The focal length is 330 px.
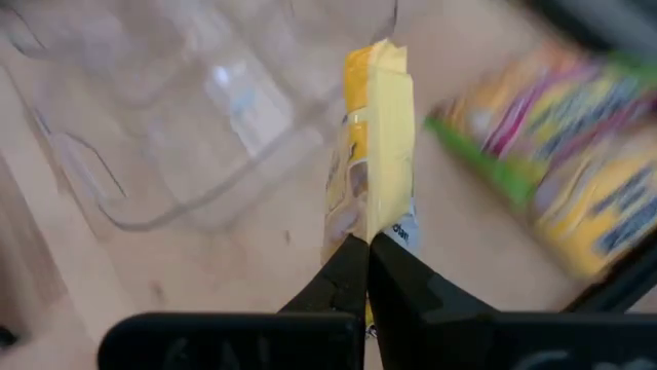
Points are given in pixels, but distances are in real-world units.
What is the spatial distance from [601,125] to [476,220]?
11.8 centimetres

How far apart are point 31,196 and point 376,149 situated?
405 millimetres

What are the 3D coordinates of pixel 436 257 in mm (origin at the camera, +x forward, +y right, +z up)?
(297, 96, -62)

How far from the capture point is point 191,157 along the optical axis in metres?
0.341

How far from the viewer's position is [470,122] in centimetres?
28.2

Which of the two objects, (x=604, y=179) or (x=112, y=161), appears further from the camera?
(x=112, y=161)

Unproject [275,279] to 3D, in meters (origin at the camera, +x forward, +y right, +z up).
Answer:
(0.303, -0.050, -0.083)

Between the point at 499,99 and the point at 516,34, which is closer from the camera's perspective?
the point at 499,99

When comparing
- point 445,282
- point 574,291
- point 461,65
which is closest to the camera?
point 445,282

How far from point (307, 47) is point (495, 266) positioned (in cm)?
28.9

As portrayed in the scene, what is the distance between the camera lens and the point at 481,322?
0.126ft

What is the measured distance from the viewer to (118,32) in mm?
391

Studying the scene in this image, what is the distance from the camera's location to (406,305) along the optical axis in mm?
64

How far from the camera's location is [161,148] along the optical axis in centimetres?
34.7

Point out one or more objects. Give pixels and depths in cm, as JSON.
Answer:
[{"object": "yellow Maruchan packet", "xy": [375, 154], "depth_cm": 10.8}]

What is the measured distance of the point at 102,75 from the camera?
37.7 centimetres

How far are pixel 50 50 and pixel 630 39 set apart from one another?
0.633 metres

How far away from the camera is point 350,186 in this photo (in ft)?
0.358
